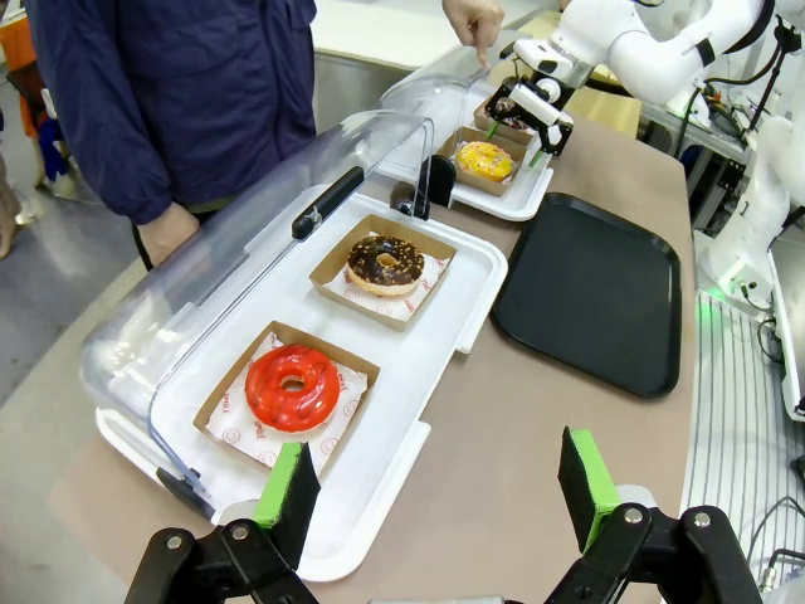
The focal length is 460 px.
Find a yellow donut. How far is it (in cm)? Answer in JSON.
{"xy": [479, 157], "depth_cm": 72.5}
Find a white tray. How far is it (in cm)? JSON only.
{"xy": [361, 481], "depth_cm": 40.4}
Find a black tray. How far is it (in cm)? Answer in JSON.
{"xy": [591, 295], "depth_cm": 59.9}
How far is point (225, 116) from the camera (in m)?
0.564
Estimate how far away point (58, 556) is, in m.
0.967
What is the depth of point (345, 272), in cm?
55.6
